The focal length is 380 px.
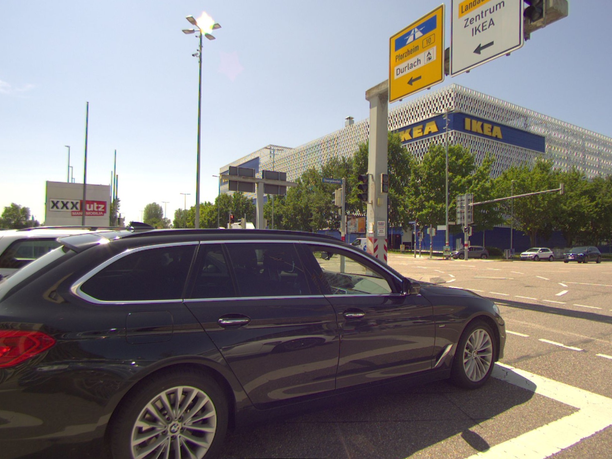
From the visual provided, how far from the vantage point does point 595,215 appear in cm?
5786

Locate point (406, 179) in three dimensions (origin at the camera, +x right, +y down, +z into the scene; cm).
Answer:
(1642, -798, 6318)

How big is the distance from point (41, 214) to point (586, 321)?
1438 inches

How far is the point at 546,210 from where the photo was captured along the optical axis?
52.4 meters

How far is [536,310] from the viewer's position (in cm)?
765

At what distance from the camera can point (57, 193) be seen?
31.5 m

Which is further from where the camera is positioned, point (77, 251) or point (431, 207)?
point (431, 207)

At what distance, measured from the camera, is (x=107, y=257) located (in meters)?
2.17

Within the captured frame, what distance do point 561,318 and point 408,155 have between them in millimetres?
63375

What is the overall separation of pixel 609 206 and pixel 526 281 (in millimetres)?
57746

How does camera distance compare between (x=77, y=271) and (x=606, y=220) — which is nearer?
(x=77, y=271)

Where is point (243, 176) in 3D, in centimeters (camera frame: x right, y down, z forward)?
(-464, -370, 2747)

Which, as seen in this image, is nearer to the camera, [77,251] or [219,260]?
[77,251]

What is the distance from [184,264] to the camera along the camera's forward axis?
7.82ft

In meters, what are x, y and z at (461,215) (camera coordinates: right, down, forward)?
(15.52, -1.36, 38.62)

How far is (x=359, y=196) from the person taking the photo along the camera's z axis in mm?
11473

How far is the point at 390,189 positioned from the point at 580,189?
90.6 feet

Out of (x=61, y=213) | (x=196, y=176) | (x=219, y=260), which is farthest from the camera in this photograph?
(x=61, y=213)

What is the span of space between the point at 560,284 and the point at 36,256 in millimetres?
14186

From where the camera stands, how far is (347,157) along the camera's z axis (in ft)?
252

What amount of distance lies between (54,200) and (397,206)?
42746 mm

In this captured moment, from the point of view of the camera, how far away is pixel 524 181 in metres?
53.7

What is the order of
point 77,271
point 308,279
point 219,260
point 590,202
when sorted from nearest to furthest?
1. point 77,271
2. point 219,260
3. point 308,279
4. point 590,202
